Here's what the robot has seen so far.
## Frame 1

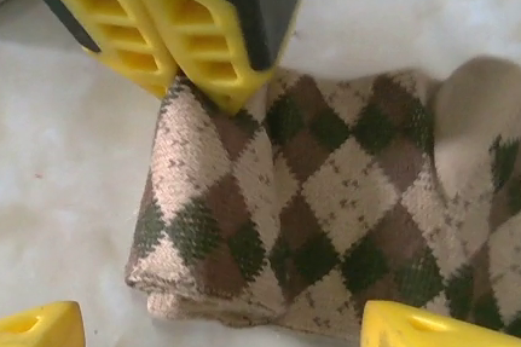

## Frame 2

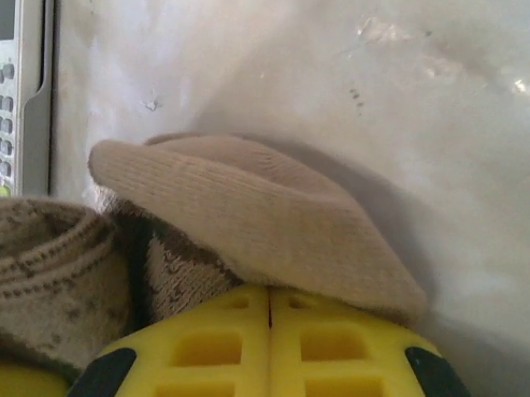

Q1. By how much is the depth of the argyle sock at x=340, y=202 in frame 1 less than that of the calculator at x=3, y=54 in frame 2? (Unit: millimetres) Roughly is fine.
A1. 44

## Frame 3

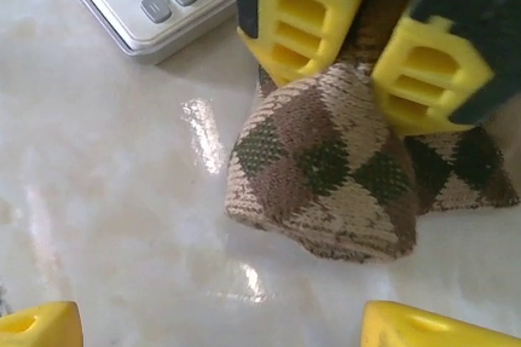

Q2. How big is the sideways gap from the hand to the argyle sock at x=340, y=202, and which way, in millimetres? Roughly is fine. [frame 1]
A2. right: 35

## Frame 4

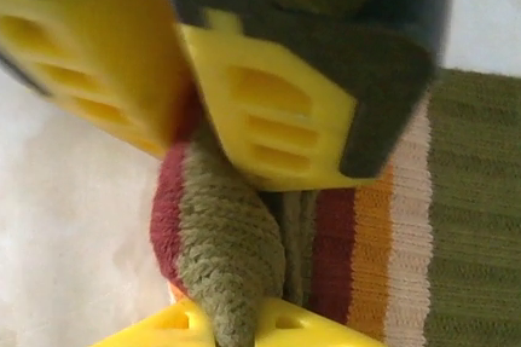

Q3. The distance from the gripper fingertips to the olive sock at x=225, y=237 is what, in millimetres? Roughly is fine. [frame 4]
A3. 21

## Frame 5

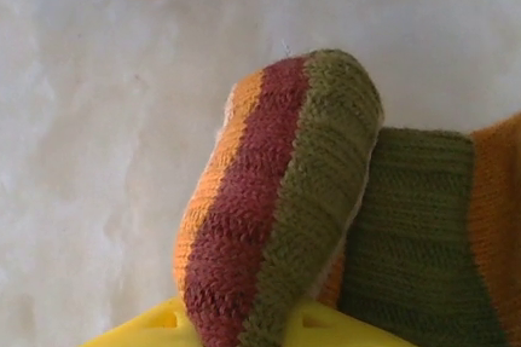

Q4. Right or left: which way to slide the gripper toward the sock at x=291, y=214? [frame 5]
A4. right

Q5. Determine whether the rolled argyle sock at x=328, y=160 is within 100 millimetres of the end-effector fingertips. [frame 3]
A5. yes

